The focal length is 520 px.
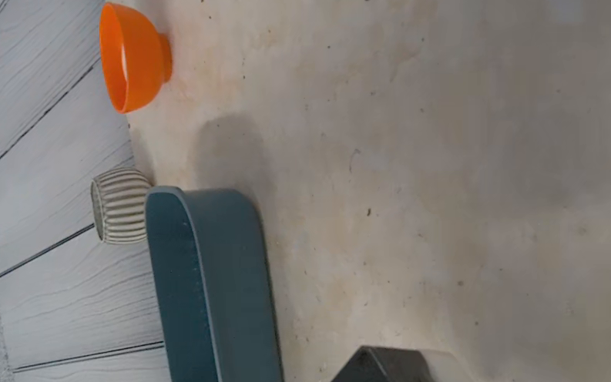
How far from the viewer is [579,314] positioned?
217 millimetres

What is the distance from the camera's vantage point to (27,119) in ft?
2.358

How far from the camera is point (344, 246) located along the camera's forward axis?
14.06 inches

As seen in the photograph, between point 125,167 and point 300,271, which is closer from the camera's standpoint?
point 300,271

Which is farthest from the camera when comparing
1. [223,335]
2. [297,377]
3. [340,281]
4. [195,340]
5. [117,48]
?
[117,48]

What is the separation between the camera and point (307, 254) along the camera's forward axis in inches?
15.69

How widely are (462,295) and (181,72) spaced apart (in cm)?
40.7

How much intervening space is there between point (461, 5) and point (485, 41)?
0.067 ft

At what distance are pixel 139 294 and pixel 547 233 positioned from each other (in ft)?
2.237

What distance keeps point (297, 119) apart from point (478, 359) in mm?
198

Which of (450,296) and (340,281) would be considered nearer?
(450,296)

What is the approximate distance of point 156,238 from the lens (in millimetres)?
515

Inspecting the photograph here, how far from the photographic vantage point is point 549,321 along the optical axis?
0.754 feet

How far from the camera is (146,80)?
555mm

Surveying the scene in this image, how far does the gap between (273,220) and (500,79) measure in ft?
0.805

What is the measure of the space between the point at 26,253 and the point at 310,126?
0.533 metres

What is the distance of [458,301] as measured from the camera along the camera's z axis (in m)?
0.275

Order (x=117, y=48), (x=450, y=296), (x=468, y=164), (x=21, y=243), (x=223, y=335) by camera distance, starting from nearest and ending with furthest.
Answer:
(x=468, y=164)
(x=450, y=296)
(x=223, y=335)
(x=117, y=48)
(x=21, y=243)

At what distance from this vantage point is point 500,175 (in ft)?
0.789

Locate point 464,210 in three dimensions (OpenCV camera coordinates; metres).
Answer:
(0.080, 0.010, 0.261)

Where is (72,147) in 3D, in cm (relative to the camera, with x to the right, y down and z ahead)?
(-33.5, -5.6, 74.7)

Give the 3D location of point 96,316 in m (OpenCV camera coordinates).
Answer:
(-0.308, 0.175, 0.757)

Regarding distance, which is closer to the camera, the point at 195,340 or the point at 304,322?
the point at 304,322
